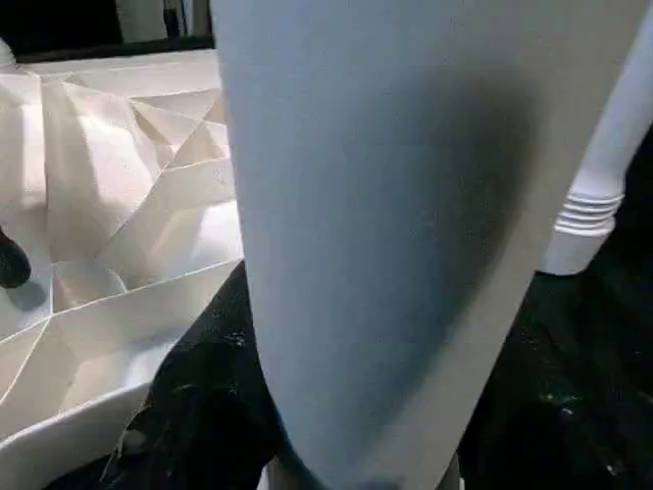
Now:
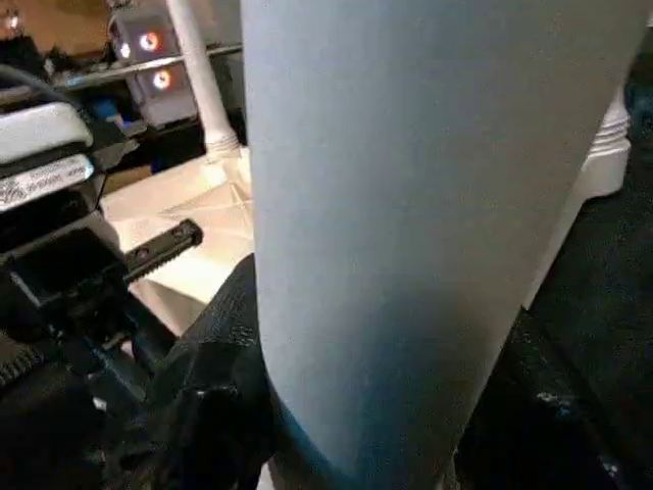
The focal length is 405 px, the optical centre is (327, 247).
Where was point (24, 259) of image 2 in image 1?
out of view
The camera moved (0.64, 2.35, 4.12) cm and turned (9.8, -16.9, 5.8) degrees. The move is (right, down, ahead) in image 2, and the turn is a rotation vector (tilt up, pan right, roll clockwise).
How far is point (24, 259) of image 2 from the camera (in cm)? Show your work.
In image 1: out of view, so can't triangulate
Estimated depth ≈ 18.1 cm
